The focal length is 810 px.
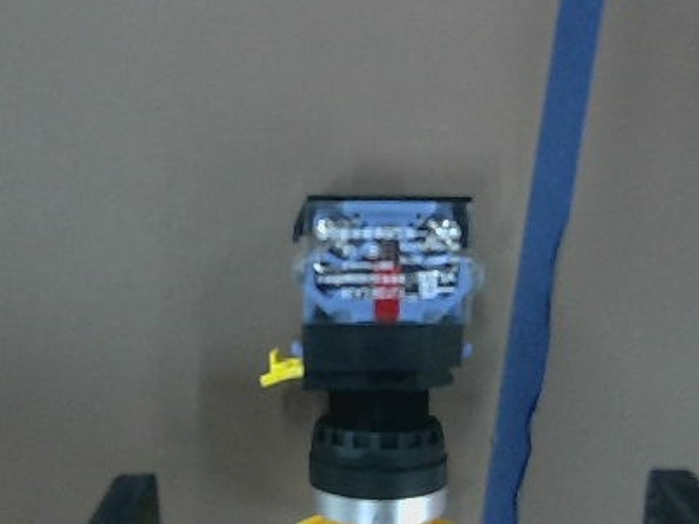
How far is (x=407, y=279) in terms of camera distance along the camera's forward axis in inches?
6.09

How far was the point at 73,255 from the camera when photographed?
180 millimetres

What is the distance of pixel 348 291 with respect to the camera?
15.4cm

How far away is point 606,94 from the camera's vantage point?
7.18 inches

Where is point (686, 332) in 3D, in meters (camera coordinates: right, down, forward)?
(0.078, 0.017, 0.188)

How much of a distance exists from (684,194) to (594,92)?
0.031m

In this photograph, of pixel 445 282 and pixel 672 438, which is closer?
pixel 445 282

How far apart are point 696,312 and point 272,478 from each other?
0.106 m

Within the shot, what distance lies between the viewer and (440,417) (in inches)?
7.39

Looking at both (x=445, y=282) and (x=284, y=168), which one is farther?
(x=284, y=168)

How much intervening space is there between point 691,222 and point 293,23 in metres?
0.100

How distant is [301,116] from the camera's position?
180mm

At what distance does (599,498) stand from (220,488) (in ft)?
0.295

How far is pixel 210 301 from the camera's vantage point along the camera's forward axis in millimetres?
183

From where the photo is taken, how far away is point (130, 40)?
17.7 cm

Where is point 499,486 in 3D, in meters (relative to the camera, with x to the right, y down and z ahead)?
(0.035, 0.053, 0.190)

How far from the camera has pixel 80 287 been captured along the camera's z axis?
0.181 meters

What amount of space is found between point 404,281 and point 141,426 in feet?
0.243

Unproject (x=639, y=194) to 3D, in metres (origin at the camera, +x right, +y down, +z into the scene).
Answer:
(0.066, -0.015, 0.185)

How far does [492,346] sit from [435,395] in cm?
1.7
